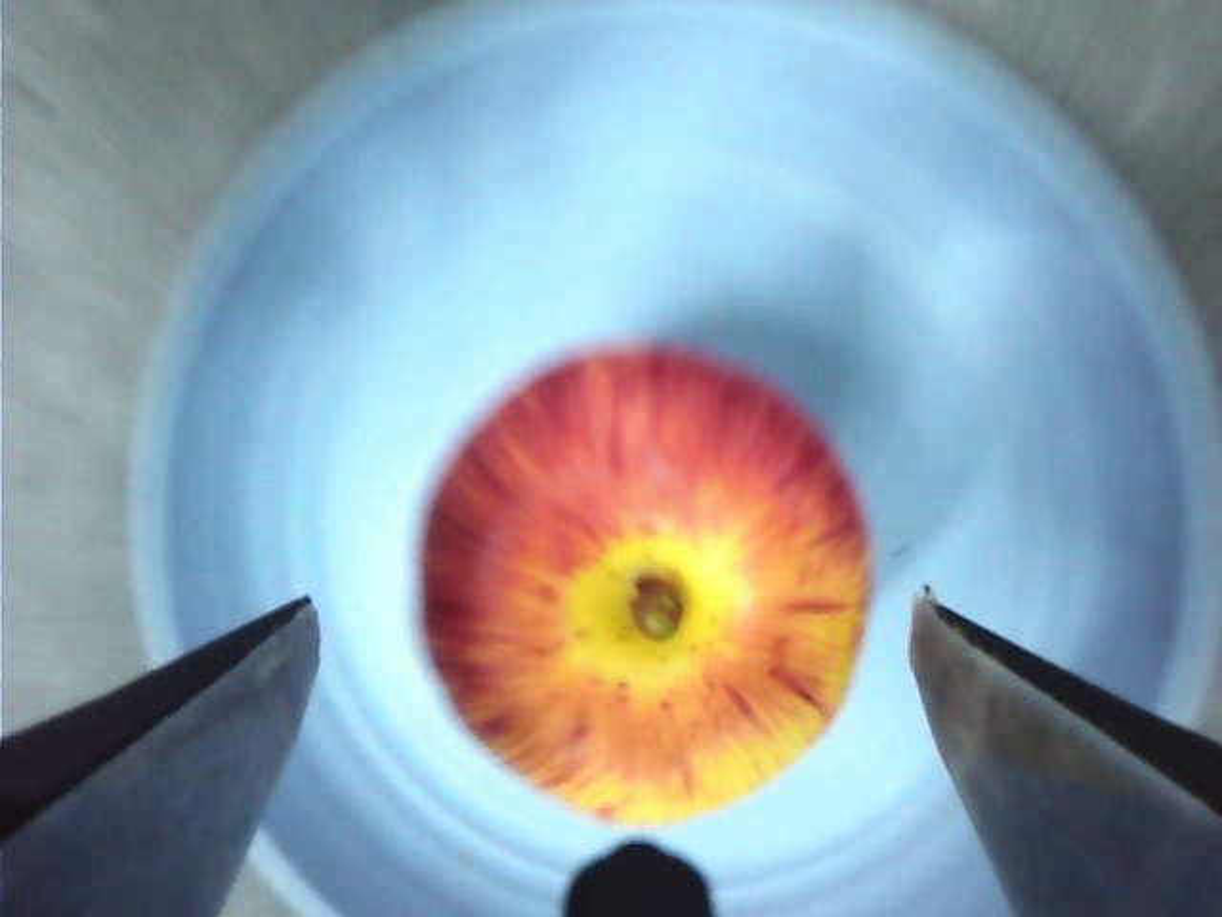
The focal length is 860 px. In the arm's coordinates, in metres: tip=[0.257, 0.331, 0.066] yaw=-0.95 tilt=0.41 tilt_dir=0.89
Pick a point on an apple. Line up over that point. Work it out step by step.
Apple: pixel (648, 583)
Spot straight below the gripper: (625, 622)
Offset right in the picture ≈ 0.005 m
Offset up in the picture ≈ 0.009 m
Picture right, in the arm's axes = (cos(yaw), sin(yaw)) = (cos(-0.95), sin(-0.95)) = (0.582, -0.813)
Picture up, in the arm's axes = (-sin(yaw), cos(yaw)) = (0.813, 0.582)
Move = offset right × picture right + offset up × picture up = 0.005 × (0.582, -0.813) + 0.009 × (0.813, 0.582) = (0.010, 0.001) m
Goal = tip + move = (0.257, 0.331) + (0.010, 0.001) = (0.267, 0.332) m
Distance to move = √(0.010² + 0.001²) = 0.010 m
Lined up before the move (within 0.02 m)? 0.010 < 0.02, so yes
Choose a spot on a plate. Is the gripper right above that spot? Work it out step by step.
Plate: pixel (346, 251)
Spot straight below the gripper: (625, 622)
Offset right in the picture ≈ -0.069 m
Offset up in the picture ≈ 0.072 m
Picture right, in the arm's axes = (cos(yaw), sin(yaw)) = (cos(-0.95), sin(-0.95)) = (0.582, -0.813)
Picture up, in the arm's axes = (-sin(yaw), cos(yaw)) = (0.813, 0.582)
Move = offset right × picture right + offset up × picture up = -0.069 × (0.582, -0.813) + 0.072 × (0.813, 0.582) = (0.018, 0.098) m
Goal = tip + move = (0.257, 0.331) + (0.018, 0.098) = (0.275, 0.429) m
Distance to move = √(0.018² + 0.098²) = 0.100 m
Lined up (within 0.02 m)? 0.100 ≥ 0.02, so no
